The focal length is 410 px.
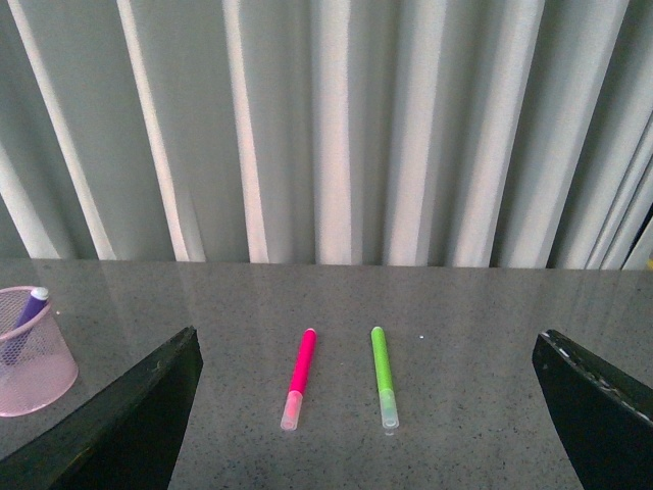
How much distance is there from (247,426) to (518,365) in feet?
1.000

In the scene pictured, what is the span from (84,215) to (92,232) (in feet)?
0.096

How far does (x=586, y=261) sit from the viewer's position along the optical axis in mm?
642

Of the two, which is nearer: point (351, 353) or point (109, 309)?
point (351, 353)

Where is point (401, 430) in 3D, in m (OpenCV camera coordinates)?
(0.071, 0.172, 0.387)

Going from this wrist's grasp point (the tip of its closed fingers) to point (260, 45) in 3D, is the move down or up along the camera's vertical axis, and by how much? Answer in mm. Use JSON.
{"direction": "up", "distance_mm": 279}

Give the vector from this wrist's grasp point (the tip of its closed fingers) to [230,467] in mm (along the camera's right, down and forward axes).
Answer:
(-93, 169, 256)

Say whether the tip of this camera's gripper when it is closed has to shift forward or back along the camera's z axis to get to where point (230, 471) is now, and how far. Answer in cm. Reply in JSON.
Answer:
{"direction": "forward", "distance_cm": 25.3}

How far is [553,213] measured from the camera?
0.594 m

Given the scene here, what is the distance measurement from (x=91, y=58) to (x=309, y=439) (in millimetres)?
540

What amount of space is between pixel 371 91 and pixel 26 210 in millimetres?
563

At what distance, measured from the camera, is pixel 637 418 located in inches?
2.72

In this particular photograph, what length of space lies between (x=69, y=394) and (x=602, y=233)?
2.415ft

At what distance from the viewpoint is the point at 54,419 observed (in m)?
0.399

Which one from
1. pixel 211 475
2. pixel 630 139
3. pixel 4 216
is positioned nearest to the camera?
pixel 211 475

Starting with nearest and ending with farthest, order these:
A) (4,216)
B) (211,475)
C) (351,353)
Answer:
(211,475) → (351,353) → (4,216)

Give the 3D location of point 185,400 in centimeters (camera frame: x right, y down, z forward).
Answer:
(-3.2, 3.4, 9.0)

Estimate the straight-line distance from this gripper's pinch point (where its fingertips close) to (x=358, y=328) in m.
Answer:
0.429

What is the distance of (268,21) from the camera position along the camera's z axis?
1.651 feet

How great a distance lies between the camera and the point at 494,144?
0.543 m

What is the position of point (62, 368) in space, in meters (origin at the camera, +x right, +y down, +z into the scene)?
(-0.277, 0.124, 0.423)

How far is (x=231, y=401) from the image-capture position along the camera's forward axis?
1.374ft

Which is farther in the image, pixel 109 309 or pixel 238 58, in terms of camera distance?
pixel 109 309

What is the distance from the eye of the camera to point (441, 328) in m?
0.520

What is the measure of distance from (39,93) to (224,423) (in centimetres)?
53.1

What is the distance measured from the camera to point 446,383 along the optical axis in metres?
0.437

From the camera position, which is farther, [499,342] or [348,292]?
[348,292]
